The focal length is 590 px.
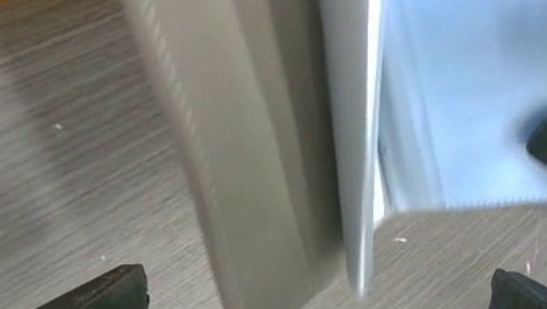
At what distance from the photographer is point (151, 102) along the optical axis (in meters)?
0.245

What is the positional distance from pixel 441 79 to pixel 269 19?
5.3 cm

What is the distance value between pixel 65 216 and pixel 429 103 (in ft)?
0.469

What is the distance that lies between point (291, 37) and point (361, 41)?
23 millimetres

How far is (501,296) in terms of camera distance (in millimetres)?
132

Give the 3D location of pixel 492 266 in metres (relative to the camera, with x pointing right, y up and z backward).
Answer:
(0.140, -0.071, -0.360)

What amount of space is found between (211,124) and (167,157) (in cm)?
12.6

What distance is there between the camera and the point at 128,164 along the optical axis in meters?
0.240

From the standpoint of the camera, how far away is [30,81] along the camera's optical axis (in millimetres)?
222

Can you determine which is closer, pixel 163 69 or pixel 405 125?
pixel 163 69

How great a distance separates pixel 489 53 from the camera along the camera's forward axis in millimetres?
154

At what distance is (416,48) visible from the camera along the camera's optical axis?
15.9 cm

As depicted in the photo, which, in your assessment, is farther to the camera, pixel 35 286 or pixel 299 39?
pixel 35 286

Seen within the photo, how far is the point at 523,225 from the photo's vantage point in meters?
0.375

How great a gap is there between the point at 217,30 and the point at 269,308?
6.8 cm

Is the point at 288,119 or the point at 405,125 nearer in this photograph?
the point at 288,119

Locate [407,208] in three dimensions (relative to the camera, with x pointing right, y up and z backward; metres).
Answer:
(0.043, -0.017, -0.184)

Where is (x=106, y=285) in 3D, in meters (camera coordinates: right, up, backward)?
(-0.036, -0.028, -0.127)

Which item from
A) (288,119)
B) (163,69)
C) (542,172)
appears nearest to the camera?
(163,69)

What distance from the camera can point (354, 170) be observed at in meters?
0.144

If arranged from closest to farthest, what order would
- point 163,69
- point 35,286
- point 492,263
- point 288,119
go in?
point 163,69 < point 288,119 < point 35,286 < point 492,263

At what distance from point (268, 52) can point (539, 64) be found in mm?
73

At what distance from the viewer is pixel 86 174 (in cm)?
23.2
